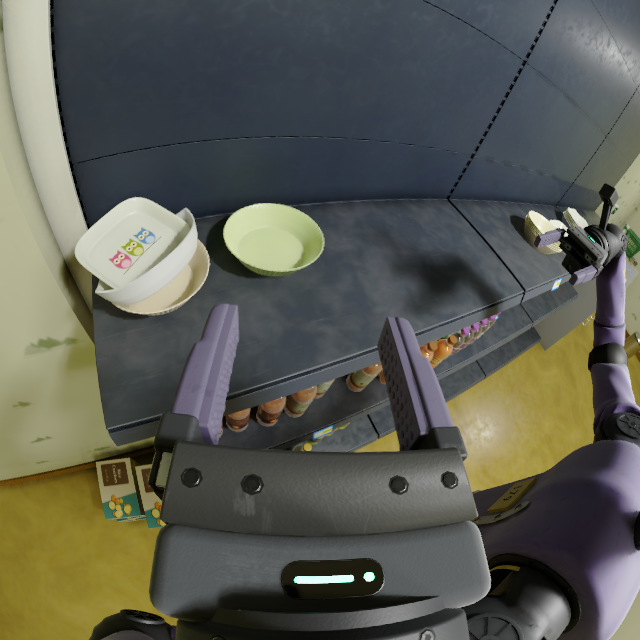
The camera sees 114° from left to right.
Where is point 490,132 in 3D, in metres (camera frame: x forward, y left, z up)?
(0.645, -0.439, 0.483)

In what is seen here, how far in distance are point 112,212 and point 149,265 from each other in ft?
0.358

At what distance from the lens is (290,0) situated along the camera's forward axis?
27.6 cm

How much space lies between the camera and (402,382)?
10.5 cm

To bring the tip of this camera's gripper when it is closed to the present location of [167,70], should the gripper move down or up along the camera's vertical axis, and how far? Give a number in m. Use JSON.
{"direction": "up", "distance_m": 0.334}

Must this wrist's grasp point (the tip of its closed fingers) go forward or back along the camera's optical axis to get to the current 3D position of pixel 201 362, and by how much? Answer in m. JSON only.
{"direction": "back", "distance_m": 0.035}

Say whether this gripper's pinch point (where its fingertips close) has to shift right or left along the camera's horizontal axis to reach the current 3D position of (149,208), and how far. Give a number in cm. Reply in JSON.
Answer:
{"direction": "left", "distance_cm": 26.0}

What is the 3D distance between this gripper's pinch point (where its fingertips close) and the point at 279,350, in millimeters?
312

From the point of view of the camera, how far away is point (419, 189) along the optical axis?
746mm

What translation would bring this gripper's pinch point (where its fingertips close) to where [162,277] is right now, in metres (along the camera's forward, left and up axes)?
(0.232, 0.191, 0.055)

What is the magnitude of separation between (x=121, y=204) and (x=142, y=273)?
124 mm

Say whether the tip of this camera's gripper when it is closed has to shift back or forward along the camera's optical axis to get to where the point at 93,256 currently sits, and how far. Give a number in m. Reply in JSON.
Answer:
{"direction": "forward", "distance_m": 0.235}

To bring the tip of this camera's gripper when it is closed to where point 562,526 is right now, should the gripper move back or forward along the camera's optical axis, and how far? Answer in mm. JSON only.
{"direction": "forward", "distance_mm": 28}

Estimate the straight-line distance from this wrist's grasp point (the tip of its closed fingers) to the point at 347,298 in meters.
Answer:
0.392

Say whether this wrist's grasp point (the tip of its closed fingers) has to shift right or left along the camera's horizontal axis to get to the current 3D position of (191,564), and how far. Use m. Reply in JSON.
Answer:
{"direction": "left", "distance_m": 0.020}

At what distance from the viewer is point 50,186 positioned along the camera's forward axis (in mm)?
328

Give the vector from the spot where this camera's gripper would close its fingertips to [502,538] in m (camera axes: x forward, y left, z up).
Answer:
(0.065, -0.158, -0.182)

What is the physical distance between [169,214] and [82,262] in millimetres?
151

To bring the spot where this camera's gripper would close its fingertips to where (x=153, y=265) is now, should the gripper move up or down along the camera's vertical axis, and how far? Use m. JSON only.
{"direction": "up", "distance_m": 0.079}

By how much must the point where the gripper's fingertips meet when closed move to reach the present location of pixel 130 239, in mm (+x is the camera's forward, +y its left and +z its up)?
(272, 273, 120)
